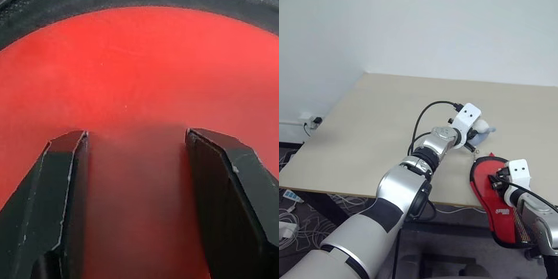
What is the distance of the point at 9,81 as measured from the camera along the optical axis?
0.342 ft

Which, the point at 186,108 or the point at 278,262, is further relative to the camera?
the point at 186,108

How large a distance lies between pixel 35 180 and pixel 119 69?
52 millimetres

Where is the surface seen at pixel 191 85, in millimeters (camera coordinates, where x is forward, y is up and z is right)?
(119, 17, 16)

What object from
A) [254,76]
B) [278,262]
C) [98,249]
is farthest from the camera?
[254,76]

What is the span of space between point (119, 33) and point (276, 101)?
54 mm

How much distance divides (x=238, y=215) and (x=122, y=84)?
0.183 feet

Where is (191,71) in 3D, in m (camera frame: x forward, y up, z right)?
(0.121, 0.022, 0.016)

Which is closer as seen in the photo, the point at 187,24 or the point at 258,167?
the point at 258,167

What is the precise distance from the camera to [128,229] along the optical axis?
0.312ft

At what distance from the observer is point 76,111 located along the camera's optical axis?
0.353 feet

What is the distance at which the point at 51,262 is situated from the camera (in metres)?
0.06

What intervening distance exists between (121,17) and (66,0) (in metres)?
0.02

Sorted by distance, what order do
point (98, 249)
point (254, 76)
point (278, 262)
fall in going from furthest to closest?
point (254, 76), point (98, 249), point (278, 262)

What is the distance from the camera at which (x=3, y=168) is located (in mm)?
96

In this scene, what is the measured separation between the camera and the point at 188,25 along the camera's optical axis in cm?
12.6

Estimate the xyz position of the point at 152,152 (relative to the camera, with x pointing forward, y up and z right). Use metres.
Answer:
(0.106, -0.003, 0.003)

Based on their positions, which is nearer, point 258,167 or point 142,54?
point 258,167

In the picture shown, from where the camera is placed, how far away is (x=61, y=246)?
6.2 cm

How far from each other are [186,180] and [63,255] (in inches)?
1.90

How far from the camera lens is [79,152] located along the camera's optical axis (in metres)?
0.09

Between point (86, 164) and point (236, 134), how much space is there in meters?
0.05

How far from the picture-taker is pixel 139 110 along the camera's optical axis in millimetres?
111
